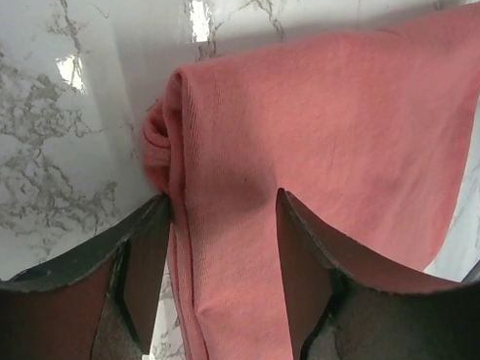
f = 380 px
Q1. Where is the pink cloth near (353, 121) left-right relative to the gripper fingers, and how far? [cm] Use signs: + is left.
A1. -6.2

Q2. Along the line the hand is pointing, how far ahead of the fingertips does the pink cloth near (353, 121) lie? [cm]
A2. 4.3

